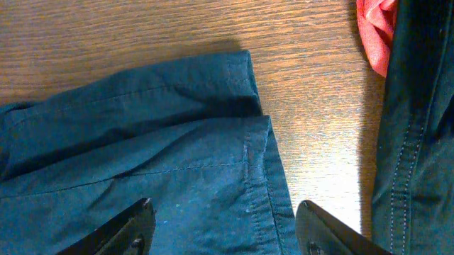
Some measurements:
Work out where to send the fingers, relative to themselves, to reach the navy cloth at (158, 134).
0.045 meters left, 0.002 meters up and 0.066 meters forward in the hand's frame.
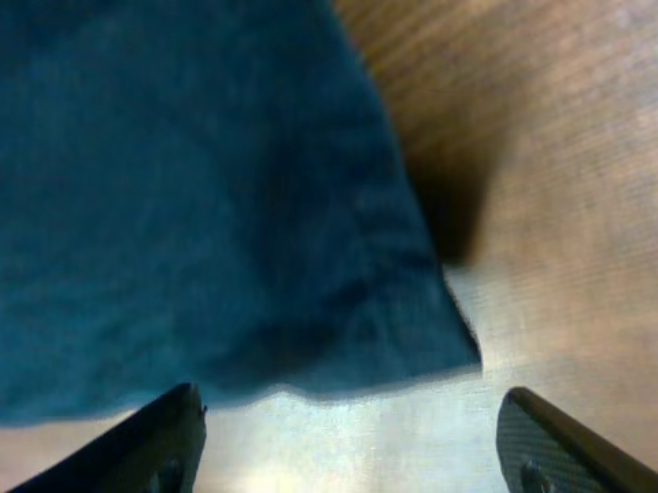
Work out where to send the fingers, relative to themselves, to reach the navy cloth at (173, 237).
0.044 meters left, 0.027 meters up and 0.029 meters forward in the hand's frame.
